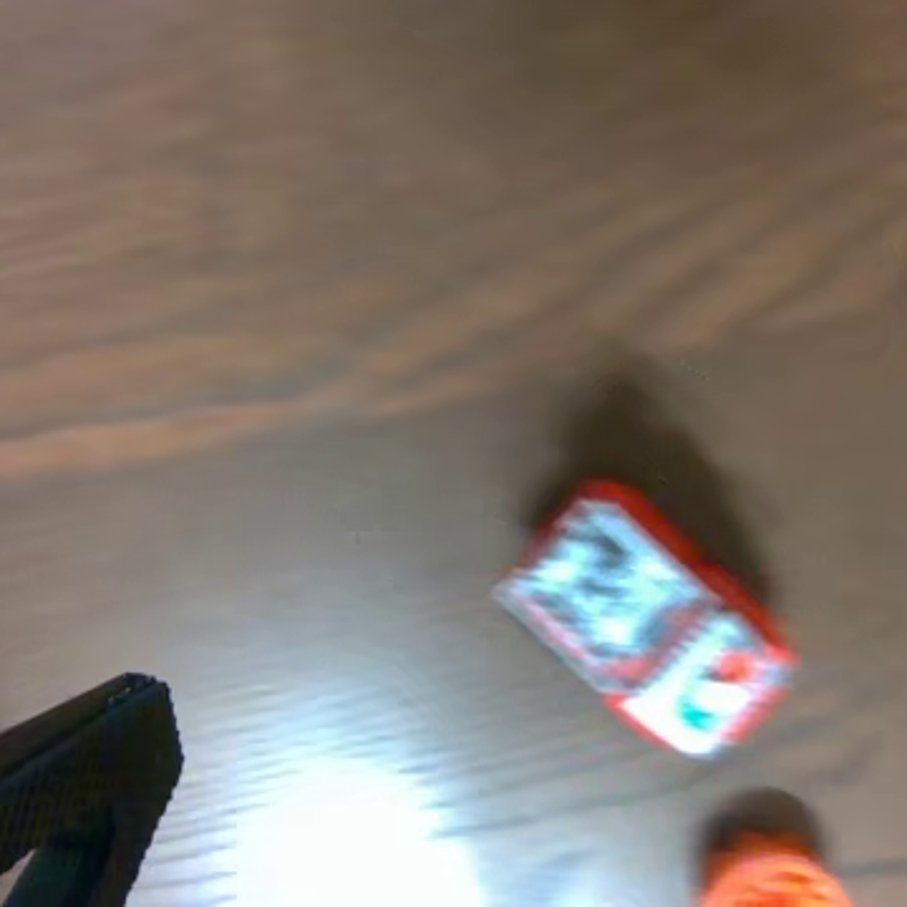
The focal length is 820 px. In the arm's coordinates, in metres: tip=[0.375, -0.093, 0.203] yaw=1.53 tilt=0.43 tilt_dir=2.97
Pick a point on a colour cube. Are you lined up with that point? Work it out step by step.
Colour cube: pixel (618, 593)
Going straight down, the gripper lands at: (523, 568)
Error right in the picture ~ 0.028 m
Error up in the picture ~ -0.007 m
Picture right, in the arm's axes = (cos(yaw), sin(yaw)) = (cos(1.53), sin(1.53)) = (0.041, 0.999)
Picture up, in the arm's axes = (-sin(yaw), cos(yaw)) = (-0.999, 0.041)
Move = error right * picture right + error up * picture up = 0.028 * (0.041, 0.999) + (-0.007) * (-0.999, 0.041) = (0.008, 0.028) m
Target = tip + move = (0.375, -0.093) + (0.008, 0.028) = (0.383, -0.065) m
Distance to move = sqrt(0.008**2 + 0.028**2) = 0.029 m
Lined up (within 0.02 m)? 0.029 >= 0.02, so no
